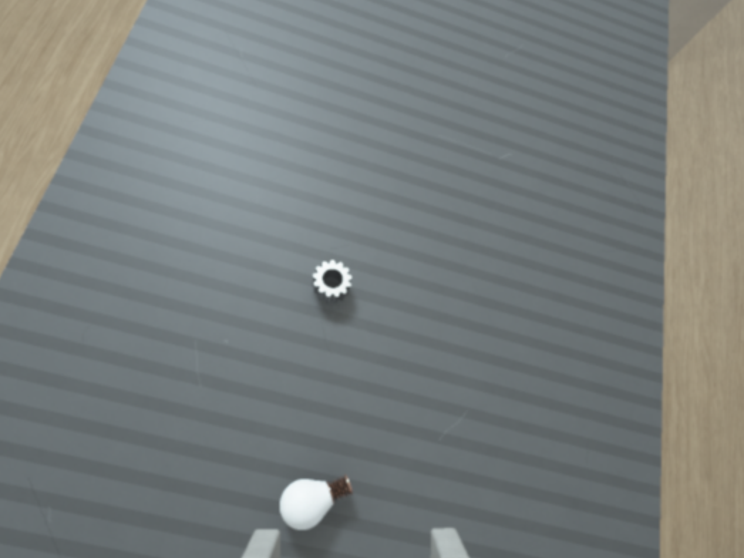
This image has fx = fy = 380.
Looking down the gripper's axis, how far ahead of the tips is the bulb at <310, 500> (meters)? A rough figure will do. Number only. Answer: 0.10
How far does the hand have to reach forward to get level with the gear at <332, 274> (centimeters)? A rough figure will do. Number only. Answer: 17
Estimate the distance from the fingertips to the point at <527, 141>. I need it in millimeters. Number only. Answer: 378
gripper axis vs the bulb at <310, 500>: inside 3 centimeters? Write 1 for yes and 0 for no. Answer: 0
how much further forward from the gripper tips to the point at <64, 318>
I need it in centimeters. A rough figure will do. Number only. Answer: 14
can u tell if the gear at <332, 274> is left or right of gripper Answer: left
